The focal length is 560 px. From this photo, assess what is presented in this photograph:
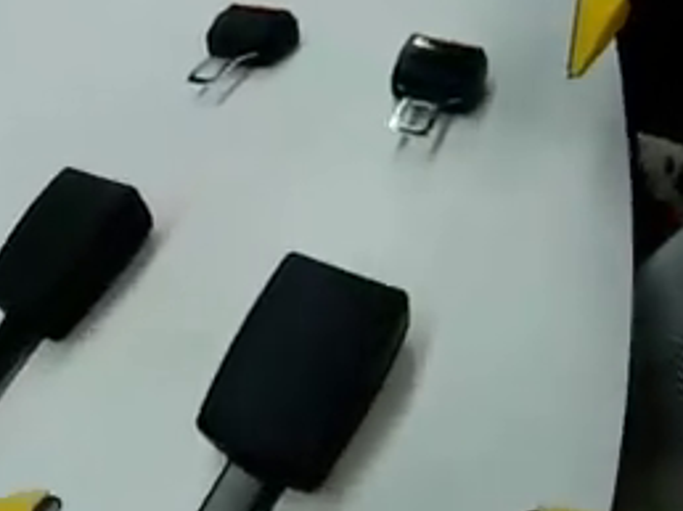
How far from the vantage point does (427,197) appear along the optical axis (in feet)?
0.85

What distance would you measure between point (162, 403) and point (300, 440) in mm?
61

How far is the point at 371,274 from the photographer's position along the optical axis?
9.14 inches

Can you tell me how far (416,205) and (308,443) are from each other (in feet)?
0.43

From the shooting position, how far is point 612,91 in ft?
1.04

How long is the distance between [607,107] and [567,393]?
195mm

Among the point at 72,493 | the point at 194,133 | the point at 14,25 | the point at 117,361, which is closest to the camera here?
the point at 72,493

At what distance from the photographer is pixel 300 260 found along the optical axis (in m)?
0.20

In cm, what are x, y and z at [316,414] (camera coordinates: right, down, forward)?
(-0.7, 4.9, 16.9)

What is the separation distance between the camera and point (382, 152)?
0.921ft

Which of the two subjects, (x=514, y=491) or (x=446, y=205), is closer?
(x=514, y=491)

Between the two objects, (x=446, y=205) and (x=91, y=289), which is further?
(x=446, y=205)

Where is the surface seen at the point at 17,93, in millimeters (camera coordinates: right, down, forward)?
(-227, -114, 337)

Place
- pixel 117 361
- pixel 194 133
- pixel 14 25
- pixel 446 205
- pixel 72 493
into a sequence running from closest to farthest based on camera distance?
pixel 72 493, pixel 117 361, pixel 446 205, pixel 194 133, pixel 14 25

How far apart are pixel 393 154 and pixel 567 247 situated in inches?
3.87

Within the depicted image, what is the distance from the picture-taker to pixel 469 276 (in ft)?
0.76

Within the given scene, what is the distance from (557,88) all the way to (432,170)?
0.12m

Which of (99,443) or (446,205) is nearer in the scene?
(99,443)

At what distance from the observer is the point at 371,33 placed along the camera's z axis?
36.0cm

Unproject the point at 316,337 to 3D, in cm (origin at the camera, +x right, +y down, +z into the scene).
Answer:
(-0.8, 2.7, 18.2)

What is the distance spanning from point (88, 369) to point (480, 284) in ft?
0.53

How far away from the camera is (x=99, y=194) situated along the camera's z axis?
0.23 metres

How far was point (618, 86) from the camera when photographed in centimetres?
32.3
